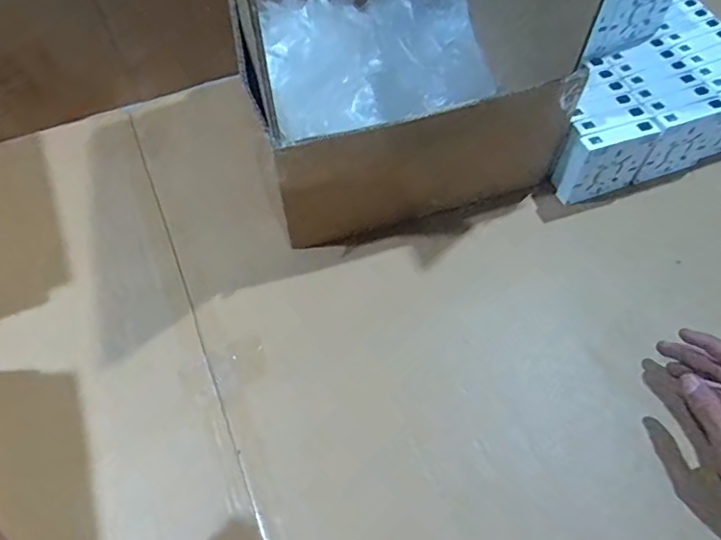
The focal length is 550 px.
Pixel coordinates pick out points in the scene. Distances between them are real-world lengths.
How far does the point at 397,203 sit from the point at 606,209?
252mm

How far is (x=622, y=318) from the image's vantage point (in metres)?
0.558

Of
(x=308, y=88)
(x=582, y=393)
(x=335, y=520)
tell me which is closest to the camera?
(x=335, y=520)

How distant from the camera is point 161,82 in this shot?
672mm

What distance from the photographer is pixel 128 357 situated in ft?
1.698

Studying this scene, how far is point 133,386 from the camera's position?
0.501m

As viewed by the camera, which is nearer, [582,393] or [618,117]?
[582,393]

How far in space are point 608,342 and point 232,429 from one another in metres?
0.362

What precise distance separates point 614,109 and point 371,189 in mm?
289

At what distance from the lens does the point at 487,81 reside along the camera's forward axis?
0.642 meters

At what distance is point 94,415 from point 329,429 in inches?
8.26

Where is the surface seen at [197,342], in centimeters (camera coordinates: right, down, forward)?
(-15.8, 7.0, 53.0)

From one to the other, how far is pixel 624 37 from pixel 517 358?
415mm

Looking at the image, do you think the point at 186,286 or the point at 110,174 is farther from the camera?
the point at 110,174

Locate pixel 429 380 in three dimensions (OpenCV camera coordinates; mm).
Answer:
(64, 103, 510)

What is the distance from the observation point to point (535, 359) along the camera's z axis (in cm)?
52.4

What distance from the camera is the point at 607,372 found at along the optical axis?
517 millimetres

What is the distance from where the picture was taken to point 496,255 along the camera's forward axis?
59.7 cm

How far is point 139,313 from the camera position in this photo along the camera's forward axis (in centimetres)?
54.7

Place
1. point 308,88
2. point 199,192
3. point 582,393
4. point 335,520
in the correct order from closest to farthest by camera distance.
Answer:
point 335,520 < point 582,393 < point 308,88 < point 199,192

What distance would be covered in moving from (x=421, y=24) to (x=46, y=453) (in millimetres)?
619

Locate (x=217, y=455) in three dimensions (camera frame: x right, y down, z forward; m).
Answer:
(-0.122, 0.159, 0.469)

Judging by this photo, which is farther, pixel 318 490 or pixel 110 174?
pixel 110 174
